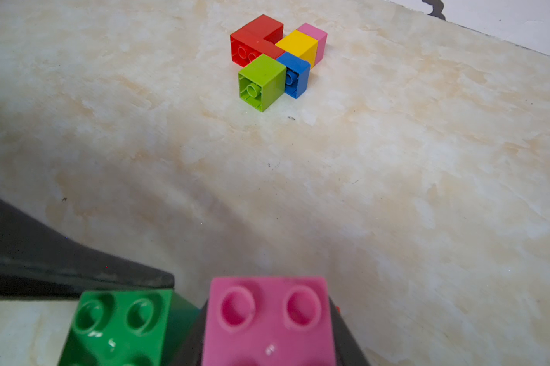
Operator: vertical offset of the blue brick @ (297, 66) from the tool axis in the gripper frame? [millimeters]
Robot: up 51 mm
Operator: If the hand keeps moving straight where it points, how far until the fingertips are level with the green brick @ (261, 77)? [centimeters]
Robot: 19.5 cm
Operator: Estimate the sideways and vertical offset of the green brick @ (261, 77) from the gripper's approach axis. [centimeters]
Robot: left 0.9 cm, then up 4.3 cm
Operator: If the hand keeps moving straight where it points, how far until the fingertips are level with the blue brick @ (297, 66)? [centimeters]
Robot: 21.3 cm
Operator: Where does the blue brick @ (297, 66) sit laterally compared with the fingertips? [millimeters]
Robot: right 27 mm
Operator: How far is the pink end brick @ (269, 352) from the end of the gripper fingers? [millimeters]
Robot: 35 mm
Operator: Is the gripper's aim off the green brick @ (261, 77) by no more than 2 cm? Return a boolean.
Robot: false
